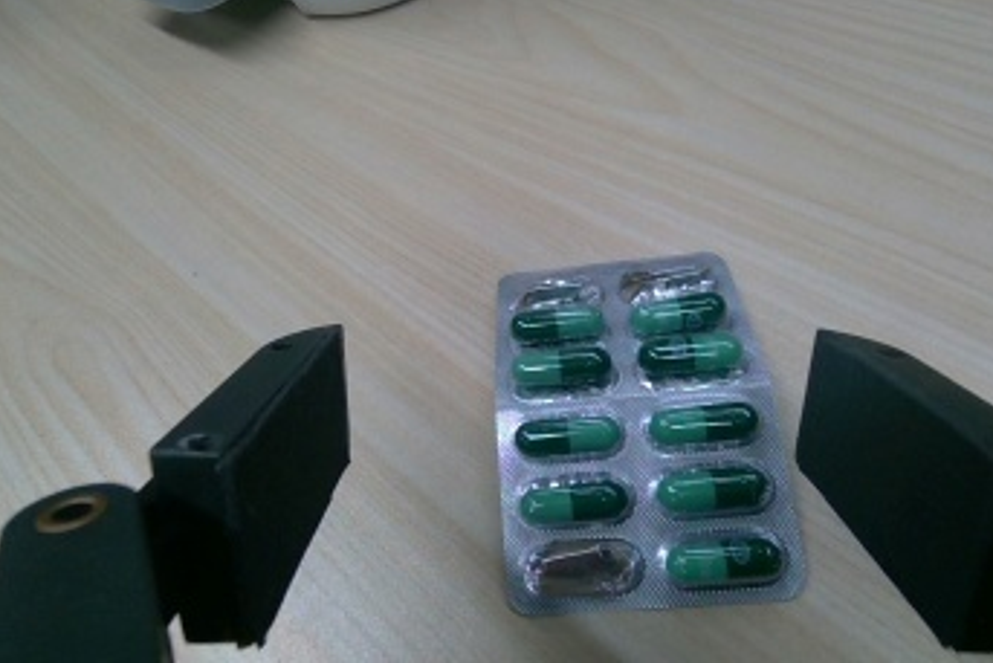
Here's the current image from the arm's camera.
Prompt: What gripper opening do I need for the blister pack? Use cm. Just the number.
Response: 5.6

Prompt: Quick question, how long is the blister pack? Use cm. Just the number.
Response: 7.9

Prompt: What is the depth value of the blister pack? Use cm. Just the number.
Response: 12.4

